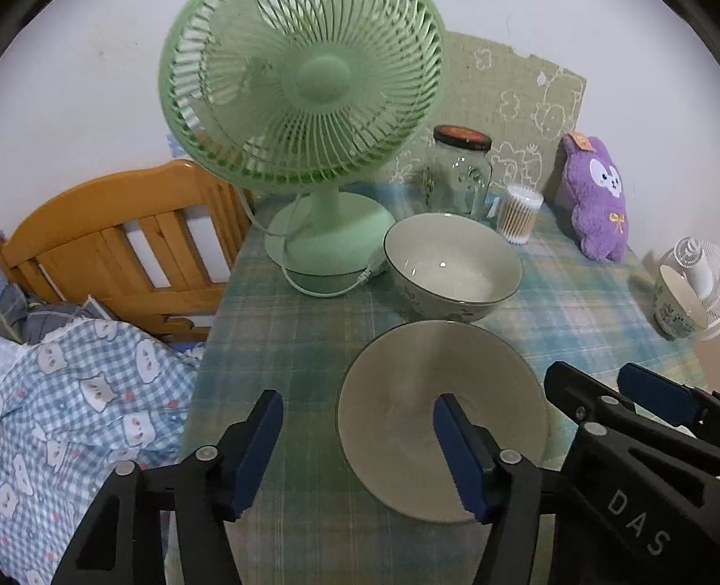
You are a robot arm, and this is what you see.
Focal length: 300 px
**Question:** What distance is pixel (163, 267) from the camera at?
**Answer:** 513 mm

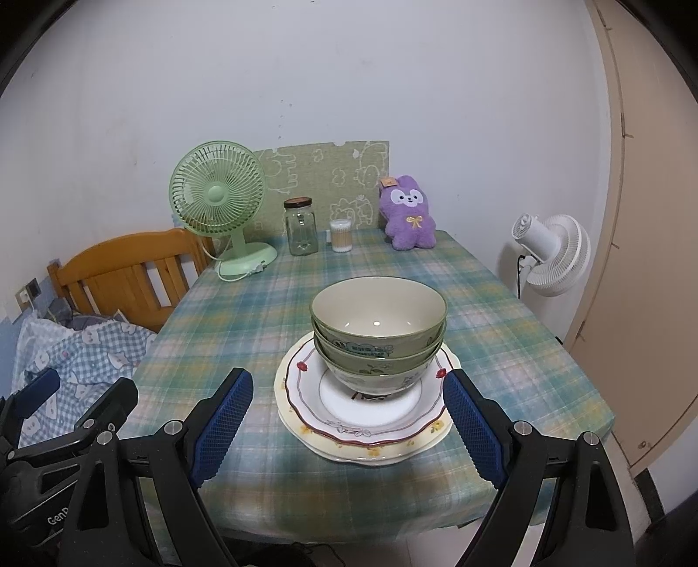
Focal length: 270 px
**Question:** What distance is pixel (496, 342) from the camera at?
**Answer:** 359 mm

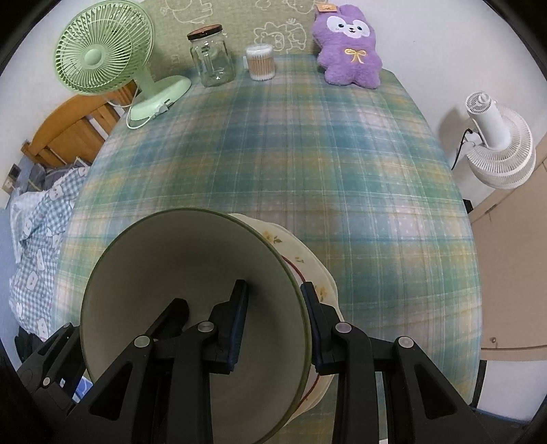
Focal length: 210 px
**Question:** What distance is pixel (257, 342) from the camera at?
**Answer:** 112 mm

